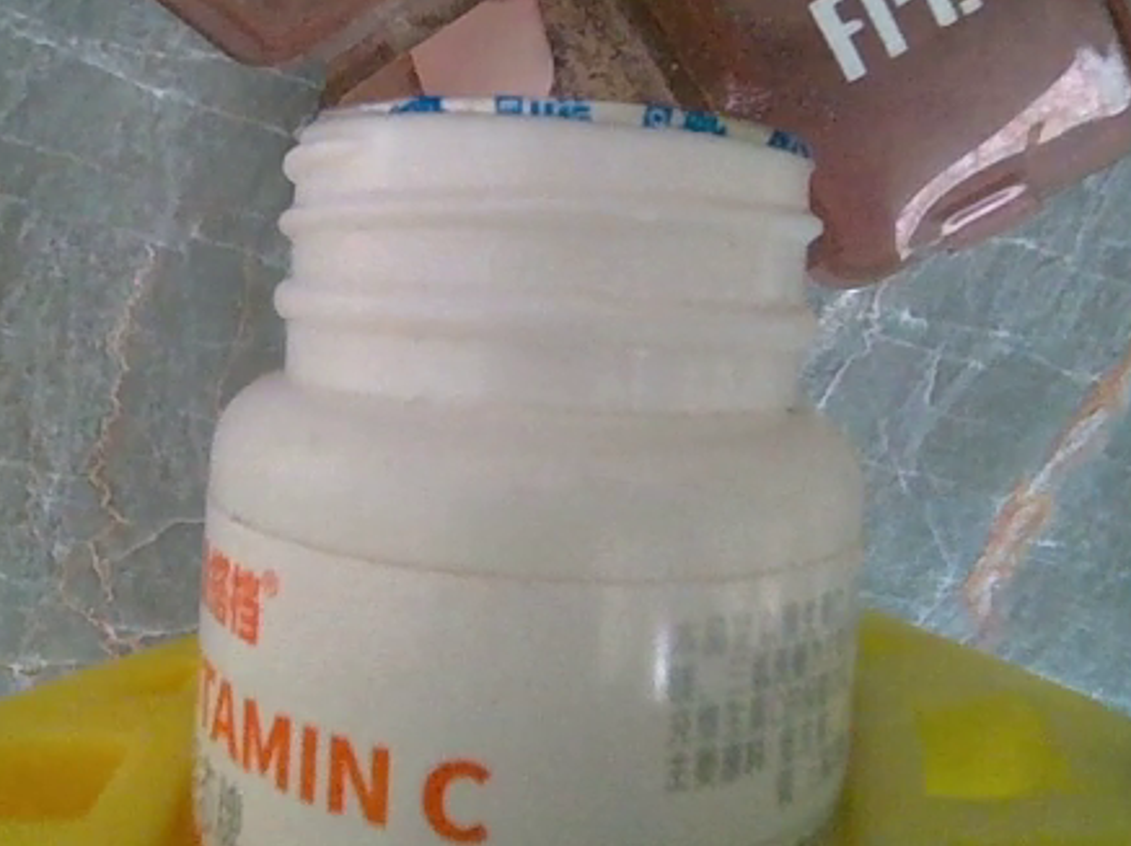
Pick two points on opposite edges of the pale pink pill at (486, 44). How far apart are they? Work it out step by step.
True size ≈ 1.0 cm
Edge pixels: (415, 47), (546, 43)
Size in the image = sqrt((546 - 415)^2 + (47 - 43)^2) = 131 px
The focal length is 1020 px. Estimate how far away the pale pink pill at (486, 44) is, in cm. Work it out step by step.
Depth = focal length * true size / size in the image = 1020 * 1.0 / 131 = 7.8 cm
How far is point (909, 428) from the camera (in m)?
0.118
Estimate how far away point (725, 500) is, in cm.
5.7
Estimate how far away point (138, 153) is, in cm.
10.8
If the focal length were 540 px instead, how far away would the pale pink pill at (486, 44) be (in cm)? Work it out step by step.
Depth = focal length * true size / size in the image = 540 * 1.0 / 131 = 4.1 cm
